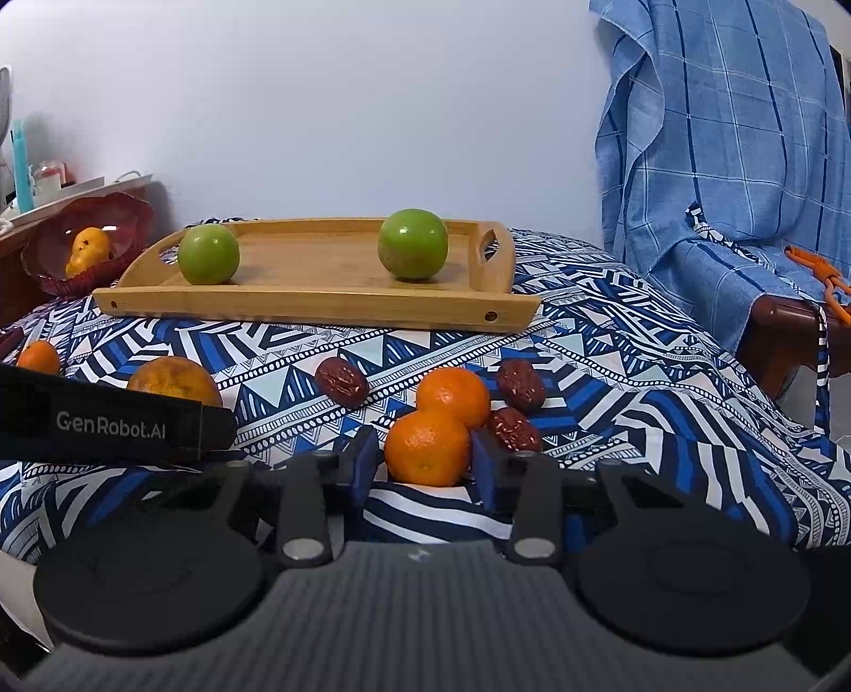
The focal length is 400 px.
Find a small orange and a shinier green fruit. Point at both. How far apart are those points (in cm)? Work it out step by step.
Small orange: pixel (426, 445), depth ≈ 13.2 cm
Shinier green fruit: pixel (412, 236), depth ≈ 29.8 cm
Offset in the image plane ≈ 11.5 cm
Depth offset = 29.8 - 13.2 = 16.6 cm
Straight-line distance = √(offset in the image plane² + depth offset²) = √(11.5² + 16.6²) = 20.2 cm
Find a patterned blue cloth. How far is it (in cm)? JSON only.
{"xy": [725, 114], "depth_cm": 46.8}
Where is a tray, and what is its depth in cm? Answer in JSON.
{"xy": [302, 270], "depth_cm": 34.9}
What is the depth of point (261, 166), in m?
0.693
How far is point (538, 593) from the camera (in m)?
0.046
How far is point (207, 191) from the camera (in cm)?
71.7
